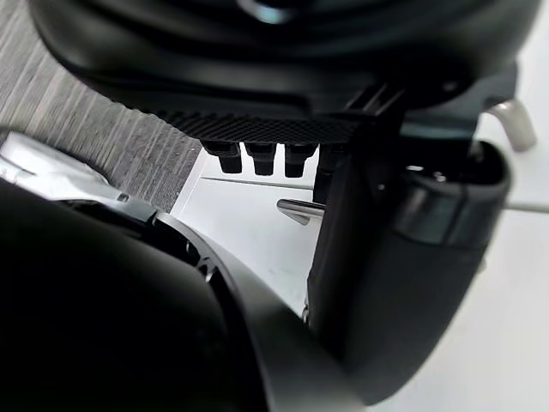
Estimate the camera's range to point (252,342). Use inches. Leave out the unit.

2.4

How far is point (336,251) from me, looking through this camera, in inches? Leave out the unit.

2.2

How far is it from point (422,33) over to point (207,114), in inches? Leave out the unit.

1.9

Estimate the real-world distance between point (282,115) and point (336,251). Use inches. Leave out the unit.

1.3

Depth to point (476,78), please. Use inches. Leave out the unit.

1.8

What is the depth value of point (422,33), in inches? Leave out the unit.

1.6

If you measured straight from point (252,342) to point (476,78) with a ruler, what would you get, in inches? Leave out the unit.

2.8

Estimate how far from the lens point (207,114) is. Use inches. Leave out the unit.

2.6

